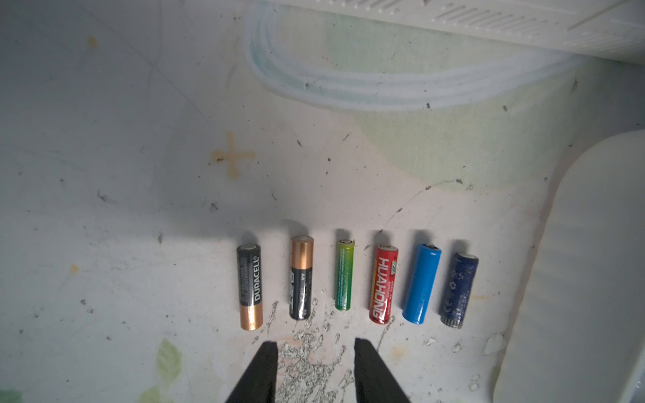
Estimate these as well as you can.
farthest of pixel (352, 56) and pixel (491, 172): Pixel (491, 172)
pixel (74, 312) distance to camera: 138mm
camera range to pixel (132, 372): 150mm
